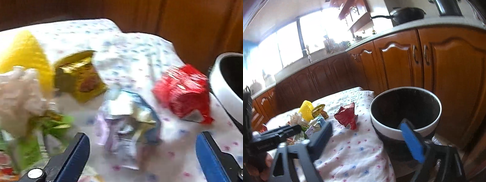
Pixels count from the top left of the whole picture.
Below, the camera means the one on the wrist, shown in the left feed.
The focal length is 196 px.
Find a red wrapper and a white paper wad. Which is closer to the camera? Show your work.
Red wrapper: at (183, 91), depth ≈ 21.5 cm
White paper wad: at (15, 98), depth ≈ 16.0 cm
Compare the depths: 16.0 < 21.5
Closer to the camera: white paper wad
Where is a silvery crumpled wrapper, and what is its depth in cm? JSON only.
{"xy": [127, 127], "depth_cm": 17.4}
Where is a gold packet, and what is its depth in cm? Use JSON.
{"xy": [79, 76], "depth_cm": 22.5}
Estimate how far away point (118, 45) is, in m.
0.36
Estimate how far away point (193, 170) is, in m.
0.19
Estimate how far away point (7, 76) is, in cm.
15.9
